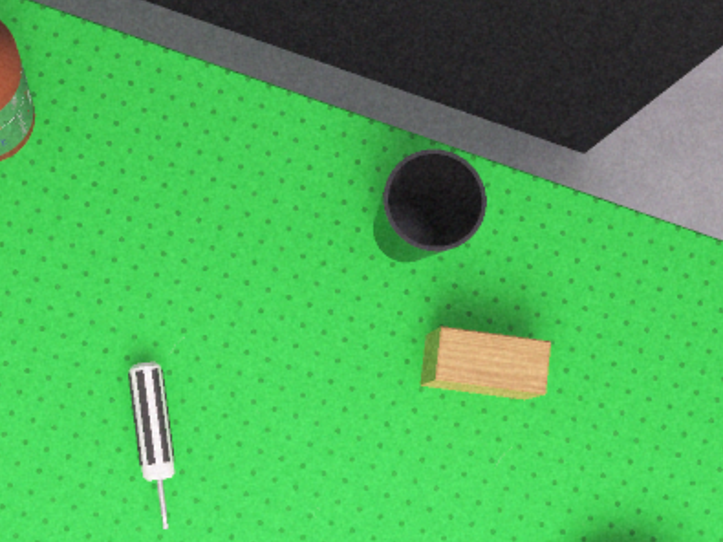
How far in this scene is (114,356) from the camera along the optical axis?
908 millimetres

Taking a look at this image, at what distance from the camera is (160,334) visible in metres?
0.92

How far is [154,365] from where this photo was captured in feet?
2.92

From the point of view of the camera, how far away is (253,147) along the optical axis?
0.95 metres

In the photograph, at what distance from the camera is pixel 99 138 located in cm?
93.1

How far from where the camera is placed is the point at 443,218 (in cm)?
93.4

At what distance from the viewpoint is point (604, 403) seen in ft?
3.13

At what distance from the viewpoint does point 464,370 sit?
2.922ft

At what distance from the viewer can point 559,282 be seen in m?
0.96
